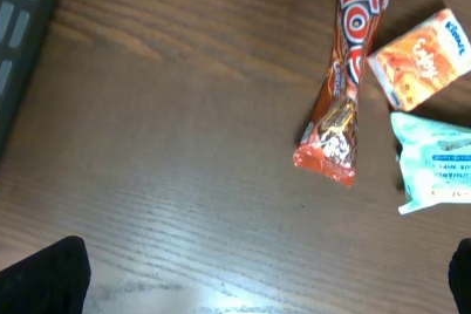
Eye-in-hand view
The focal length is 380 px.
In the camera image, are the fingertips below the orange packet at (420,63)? Yes
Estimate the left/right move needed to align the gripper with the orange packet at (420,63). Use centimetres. 11.9 centimetres to the right
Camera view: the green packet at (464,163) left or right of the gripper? Right
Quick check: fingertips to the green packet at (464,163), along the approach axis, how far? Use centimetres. 17.5 centimetres
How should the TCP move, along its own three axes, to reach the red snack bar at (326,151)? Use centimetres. 4.6 centimetres to the right, 7.9 centimetres down, 19.0 centimetres forward
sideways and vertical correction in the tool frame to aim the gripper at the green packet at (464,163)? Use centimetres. 14.9 centimetres to the right, 8.0 centimetres down
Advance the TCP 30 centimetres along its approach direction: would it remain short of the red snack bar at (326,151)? No
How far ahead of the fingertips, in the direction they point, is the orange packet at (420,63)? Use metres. 0.218 metres
